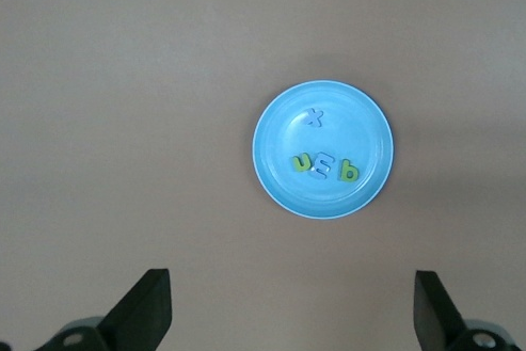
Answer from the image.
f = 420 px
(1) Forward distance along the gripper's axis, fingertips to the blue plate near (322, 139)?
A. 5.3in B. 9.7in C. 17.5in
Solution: C.
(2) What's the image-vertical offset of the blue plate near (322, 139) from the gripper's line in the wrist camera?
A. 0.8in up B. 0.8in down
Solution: A.
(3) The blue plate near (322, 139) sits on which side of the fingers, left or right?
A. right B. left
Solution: A.
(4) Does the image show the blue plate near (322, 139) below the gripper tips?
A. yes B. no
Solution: B.
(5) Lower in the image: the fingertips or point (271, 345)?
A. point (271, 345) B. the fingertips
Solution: A.
